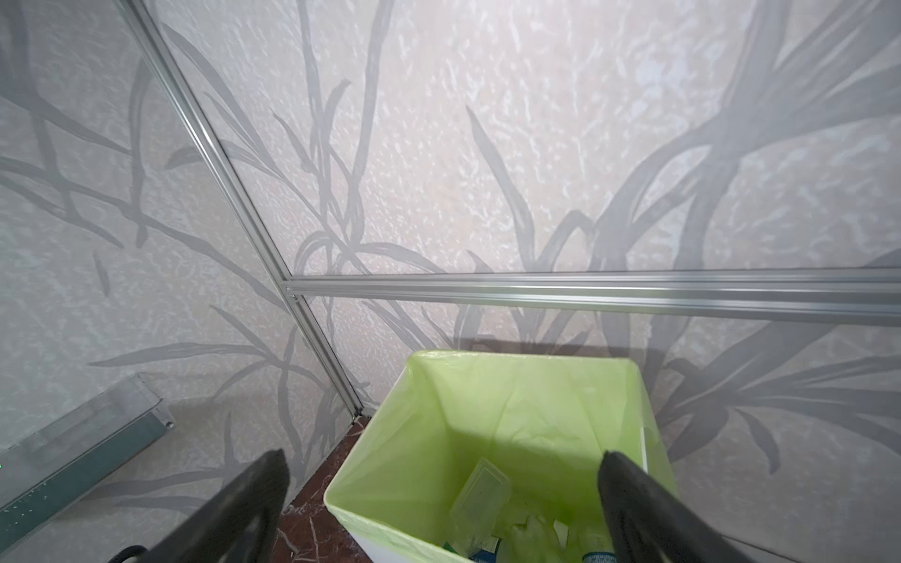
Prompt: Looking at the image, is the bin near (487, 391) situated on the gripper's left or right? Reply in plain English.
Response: right

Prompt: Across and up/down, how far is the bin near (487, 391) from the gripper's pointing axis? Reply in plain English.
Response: Move 7.2 cm to the right and 24.0 cm down.

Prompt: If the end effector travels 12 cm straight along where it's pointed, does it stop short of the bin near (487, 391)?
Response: Yes

